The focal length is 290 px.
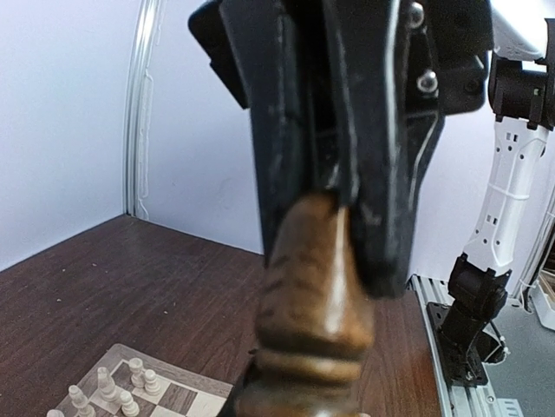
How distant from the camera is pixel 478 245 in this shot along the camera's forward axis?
1.073ft

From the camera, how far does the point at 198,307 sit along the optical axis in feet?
1.323

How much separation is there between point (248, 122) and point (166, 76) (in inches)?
9.85

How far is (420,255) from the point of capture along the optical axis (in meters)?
0.594

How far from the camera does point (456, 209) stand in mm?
549

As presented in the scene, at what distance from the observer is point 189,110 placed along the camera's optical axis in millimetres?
618

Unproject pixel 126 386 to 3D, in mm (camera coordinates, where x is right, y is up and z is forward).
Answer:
(-156, -165, 225)

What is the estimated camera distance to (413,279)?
0.584m

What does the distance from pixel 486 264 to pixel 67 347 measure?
0.538 m

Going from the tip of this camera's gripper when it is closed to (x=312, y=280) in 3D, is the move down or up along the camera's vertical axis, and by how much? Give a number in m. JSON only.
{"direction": "up", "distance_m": 0.045}

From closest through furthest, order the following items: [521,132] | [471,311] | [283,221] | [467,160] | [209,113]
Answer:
[283,221] < [521,132] < [471,311] < [467,160] < [209,113]

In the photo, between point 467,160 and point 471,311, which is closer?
point 471,311

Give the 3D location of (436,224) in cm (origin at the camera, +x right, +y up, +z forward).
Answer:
(32.1, -1.7, 56.7)

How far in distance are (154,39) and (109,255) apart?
0.526 meters

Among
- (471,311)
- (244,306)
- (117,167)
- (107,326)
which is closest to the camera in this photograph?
(107,326)

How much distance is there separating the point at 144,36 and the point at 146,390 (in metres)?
0.739

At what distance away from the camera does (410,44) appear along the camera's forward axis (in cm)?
6.2

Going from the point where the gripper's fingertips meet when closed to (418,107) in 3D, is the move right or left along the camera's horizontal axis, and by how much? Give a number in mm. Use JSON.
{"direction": "right", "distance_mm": 37}

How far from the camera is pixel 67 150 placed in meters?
0.484

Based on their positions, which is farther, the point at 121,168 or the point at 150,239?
the point at 121,168

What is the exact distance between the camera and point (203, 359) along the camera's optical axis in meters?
0.313

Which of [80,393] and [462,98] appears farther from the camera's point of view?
[80,393]

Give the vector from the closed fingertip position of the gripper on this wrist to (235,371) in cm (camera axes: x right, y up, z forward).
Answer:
(-5.9, -12.6, 21.1)

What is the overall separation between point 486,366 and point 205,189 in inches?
25.76

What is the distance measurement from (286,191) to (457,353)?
1.472 feet

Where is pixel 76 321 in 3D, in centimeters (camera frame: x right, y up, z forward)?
(-28.3, -14.1, 31.0)

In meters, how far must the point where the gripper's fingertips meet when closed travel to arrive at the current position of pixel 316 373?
0.070
